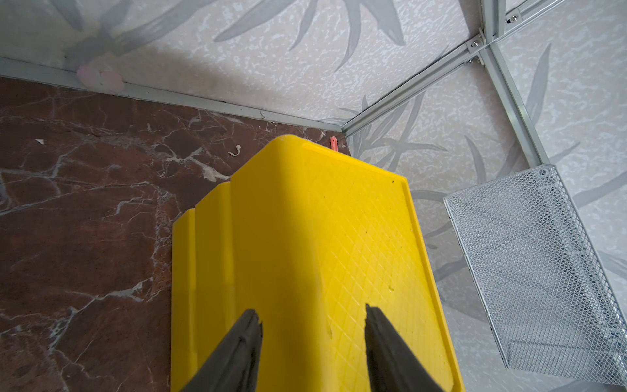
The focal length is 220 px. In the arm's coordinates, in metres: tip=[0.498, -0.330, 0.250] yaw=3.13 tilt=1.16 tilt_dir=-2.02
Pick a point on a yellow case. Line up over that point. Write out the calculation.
Yellow case: pixel (303, 242)
Spot straight below the gripper: (286, 320)
Error right in the image ≈ -0.001 m
Error up in the image ≈ 0.032 m
Image right, in the arm's axes = (cos(yaw), sin(yaw)) = (cos(3.13), sin(3.13)) = (-1.000, 0.012)
Image up, in the arm's axes = (-sin(yaw), cos(yaw)) = (-0.012, -1.000)
Move = error right · image right + error up · image up = -0.001 · (-1.000, 0.012) + 0.032 · (-0.012, -1.000) = (0.001, -0.032) m
Goal = tip + move = (0.498, -0.330) + (0.001, -0.032) = (0.499, -0.362) m
Length of the move = √(0.001² + (-0.032)²) = 0.032 m
Already lined up (within 0.02 m)? 0.032 ≥ 0.02, so no
